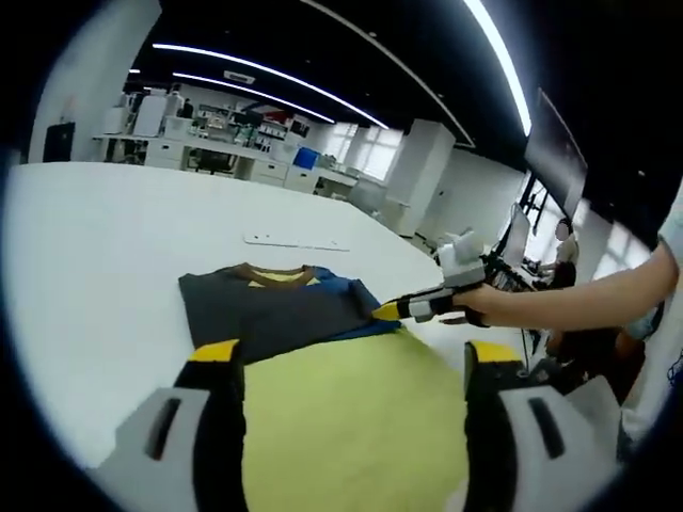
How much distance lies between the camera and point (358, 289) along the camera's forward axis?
0.43 meters

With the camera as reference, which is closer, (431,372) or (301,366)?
(301,366)

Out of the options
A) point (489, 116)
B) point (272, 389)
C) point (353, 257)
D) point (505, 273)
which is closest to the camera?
point (272, 389)

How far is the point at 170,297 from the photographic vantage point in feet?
0.74

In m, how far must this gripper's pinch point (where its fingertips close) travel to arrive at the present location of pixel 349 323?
0.21

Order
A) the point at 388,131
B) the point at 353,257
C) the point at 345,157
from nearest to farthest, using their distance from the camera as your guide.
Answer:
the point at 353,257 → the point at 388,131 → the point at 345,157

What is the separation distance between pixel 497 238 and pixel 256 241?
4.92m

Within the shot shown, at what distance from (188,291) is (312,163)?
2.62 meters

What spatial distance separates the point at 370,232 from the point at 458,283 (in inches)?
24.88

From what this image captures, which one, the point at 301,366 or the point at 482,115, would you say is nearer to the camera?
the point at 301,366

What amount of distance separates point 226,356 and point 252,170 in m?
2.39

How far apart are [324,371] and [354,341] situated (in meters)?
0.08

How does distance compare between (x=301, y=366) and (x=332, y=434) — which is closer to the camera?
(x=332, y=434)

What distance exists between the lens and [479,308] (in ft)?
0.91

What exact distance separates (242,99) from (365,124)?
148.27 inches

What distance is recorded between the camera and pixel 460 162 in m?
4.71

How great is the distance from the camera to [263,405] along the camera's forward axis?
0.17 m

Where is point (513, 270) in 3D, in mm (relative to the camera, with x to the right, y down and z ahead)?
(634, 76, 716)

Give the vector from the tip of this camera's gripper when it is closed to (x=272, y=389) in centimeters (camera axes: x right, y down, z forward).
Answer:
(-7.8, 9.1, 6.3)

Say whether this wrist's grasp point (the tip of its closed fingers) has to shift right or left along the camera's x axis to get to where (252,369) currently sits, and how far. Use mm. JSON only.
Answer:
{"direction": "left", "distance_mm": 103}

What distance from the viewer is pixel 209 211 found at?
502mm

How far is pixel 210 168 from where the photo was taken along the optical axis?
2.55 meters

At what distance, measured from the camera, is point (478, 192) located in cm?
441.6

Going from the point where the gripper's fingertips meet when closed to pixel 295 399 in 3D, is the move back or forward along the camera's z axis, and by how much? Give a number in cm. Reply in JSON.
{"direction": "forward", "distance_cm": 6.4}

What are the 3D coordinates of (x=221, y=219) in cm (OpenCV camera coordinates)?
(-32.5, -7.9, 49.2)

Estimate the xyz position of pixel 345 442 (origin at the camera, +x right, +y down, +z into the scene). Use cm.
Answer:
(-0.7, 18.5, 16.0)

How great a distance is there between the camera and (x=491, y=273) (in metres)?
0.87
